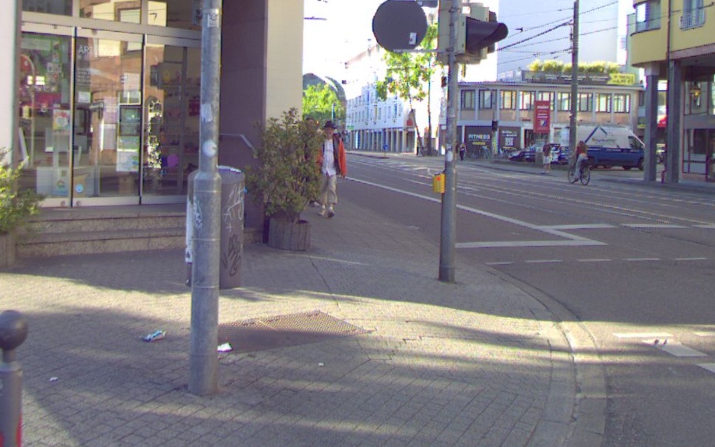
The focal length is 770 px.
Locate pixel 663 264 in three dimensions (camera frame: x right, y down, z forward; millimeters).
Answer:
(3813, 462, 10289)

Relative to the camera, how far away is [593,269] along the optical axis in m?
9.75

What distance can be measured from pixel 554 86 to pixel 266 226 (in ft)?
207

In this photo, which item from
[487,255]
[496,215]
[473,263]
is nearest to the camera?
[473,263]

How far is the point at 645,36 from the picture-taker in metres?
34.3

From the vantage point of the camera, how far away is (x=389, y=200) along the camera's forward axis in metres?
19.7

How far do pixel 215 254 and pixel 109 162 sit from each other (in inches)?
104

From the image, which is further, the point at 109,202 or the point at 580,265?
the point at 580,265

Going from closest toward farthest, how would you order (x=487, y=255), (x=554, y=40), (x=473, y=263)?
(x=473, y=263), (x=487, y=255), (x=554, y=40)

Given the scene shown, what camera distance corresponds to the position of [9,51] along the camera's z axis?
719cm

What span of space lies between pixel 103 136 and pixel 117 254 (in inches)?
80.6

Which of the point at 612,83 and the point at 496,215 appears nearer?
the point at 496,215

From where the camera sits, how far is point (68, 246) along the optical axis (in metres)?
7.70

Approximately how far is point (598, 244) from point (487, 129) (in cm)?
5708

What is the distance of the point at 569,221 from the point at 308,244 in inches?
292

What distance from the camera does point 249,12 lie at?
362 inches

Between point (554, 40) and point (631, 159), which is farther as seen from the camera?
point (554, 40)

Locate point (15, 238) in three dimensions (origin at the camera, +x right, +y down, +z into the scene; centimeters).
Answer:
(-318, 14, 694)

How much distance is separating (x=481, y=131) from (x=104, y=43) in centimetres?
6093

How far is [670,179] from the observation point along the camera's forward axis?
33.3 metres

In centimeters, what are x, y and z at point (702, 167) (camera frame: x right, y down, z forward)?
(1514, -250, 3606)

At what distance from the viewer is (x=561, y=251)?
37.0 feet

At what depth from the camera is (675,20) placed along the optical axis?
1280 inches
